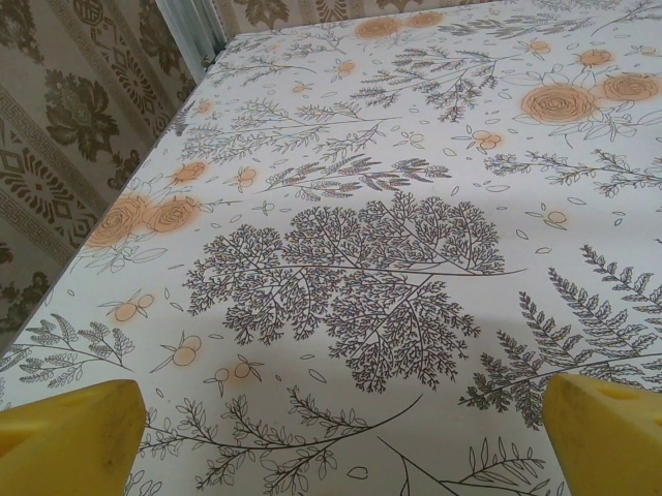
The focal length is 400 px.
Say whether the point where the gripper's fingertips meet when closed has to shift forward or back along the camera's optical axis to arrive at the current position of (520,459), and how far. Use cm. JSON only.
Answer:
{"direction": "forward", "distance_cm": 3.7}

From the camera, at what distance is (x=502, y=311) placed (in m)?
0.164

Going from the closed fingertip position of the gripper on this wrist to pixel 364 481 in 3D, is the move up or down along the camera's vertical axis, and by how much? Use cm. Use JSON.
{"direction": "down", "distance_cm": 4.5}

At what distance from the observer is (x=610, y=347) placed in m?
0.146

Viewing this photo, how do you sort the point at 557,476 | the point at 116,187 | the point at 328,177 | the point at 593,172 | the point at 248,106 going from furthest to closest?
1. the point at 116,187
2. the point at 248,106
3. the point at 328,177
4. the point at 593,172
5. the point at 557,476

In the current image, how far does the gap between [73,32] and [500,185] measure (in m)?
0.338

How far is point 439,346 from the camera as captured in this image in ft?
0.526

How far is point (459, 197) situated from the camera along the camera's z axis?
208 mm

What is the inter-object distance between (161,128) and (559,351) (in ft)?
1.320

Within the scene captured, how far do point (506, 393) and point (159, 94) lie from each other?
41.1 cm

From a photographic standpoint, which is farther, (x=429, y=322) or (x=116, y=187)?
(x=116, y=187)

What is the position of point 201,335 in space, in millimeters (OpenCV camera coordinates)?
(-62, 40, 186)

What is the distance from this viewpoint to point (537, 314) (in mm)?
160

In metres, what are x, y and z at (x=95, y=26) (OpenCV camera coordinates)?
(-0.199, -0.185, 0.332)

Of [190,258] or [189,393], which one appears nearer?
[189,393]

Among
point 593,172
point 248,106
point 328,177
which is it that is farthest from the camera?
point 248,106

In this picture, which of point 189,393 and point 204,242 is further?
point 204,242

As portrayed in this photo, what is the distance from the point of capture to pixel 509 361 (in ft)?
0.496

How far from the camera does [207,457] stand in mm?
151

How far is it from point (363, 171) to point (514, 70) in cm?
13.2

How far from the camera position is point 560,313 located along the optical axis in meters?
0.158

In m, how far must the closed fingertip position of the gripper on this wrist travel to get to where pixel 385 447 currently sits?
0.061

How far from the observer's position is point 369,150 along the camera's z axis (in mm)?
247

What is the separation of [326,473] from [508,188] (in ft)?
0.515

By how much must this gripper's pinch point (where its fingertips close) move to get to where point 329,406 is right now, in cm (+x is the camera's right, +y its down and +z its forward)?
(-0.4, 2.6, 6.0)

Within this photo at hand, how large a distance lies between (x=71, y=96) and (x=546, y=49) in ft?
1.168

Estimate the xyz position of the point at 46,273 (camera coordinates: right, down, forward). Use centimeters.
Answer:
(-21.4, 1.8, 29.5)
